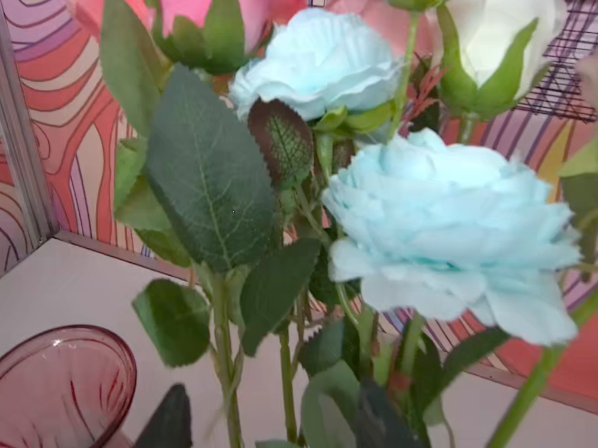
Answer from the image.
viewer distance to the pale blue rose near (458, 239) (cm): 11
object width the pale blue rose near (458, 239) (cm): 5
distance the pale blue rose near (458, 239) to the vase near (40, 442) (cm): 31
